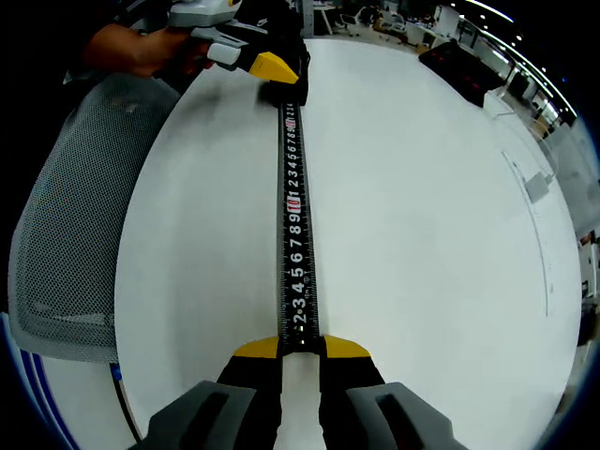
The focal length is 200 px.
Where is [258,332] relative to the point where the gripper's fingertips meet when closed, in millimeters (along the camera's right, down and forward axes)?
(-35, 5, 3)

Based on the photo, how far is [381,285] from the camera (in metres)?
0.137

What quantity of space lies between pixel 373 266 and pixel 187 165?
0.207 meters

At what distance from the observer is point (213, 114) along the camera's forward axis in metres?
0.208

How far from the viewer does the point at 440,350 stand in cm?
11.7

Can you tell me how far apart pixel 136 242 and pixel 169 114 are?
0.246 m

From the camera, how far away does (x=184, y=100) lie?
0.773 ft

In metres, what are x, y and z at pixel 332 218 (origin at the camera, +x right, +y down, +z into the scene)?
(0.024, -0.016, 0.153)

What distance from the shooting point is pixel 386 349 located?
0.122 metres

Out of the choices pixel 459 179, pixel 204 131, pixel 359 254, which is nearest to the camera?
pixel 359 254

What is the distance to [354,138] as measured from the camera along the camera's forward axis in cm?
18.1

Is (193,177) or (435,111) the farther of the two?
(435,111)

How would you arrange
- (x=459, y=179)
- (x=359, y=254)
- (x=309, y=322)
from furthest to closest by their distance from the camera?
(x=459, y=179), (x=359, y=254), (x=309, y=322)

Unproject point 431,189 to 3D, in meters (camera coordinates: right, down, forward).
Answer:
(0.127, -0.048, 0.161)

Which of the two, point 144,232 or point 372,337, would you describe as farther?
point 144,232

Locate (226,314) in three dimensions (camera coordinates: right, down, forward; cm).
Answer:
(-5.6, 5.6, 13.3)

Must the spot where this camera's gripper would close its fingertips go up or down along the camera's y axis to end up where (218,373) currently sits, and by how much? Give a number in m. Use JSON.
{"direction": "down", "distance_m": 0.042}

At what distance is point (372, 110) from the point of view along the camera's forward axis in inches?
7.80

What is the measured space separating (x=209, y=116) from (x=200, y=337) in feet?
0.844

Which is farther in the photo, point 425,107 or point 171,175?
point 425,107

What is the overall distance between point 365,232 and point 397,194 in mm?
51

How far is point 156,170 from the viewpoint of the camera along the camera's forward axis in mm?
182

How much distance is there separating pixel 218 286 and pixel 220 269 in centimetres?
1.3

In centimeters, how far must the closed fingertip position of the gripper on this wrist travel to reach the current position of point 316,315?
2.1

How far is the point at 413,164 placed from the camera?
0.559 feet

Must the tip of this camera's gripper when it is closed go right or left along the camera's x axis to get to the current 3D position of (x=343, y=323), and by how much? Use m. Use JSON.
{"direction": "right", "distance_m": 0.025}

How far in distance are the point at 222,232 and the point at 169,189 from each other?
90 millimetres
